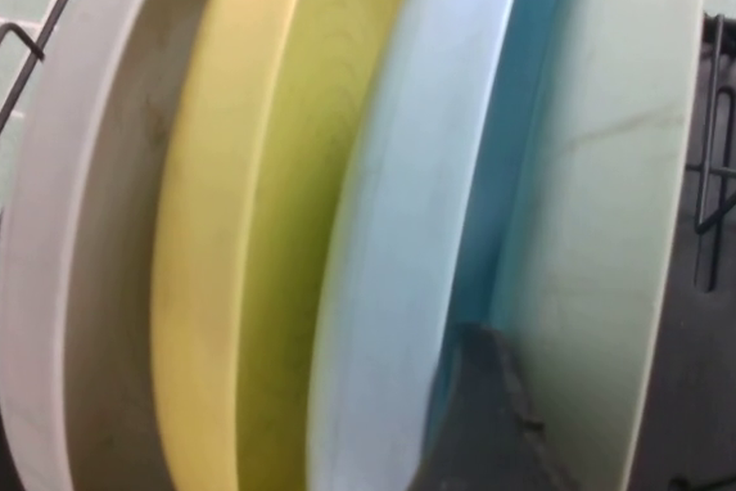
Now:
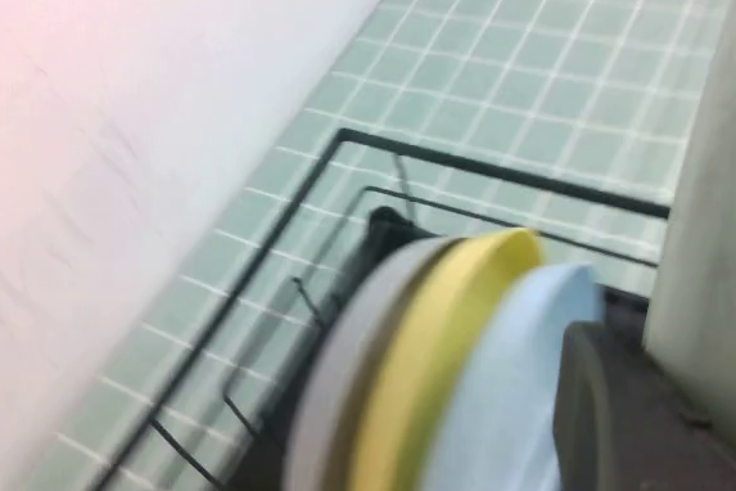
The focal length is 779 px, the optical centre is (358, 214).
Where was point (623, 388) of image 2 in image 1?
on the gripper
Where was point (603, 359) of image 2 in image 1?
on the gripper
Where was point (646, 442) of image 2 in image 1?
on the gripper
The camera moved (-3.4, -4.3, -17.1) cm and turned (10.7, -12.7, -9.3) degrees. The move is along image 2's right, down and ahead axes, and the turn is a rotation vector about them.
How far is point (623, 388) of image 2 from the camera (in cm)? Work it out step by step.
Match in image 1: it moves with the camera, so can't triangulate
Estimated depth ≈ 9.1 cm
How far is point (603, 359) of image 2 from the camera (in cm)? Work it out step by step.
Match in image 1: it moves with the camera, so can't triangulate
Estimated depth ≈ 9.9 cm
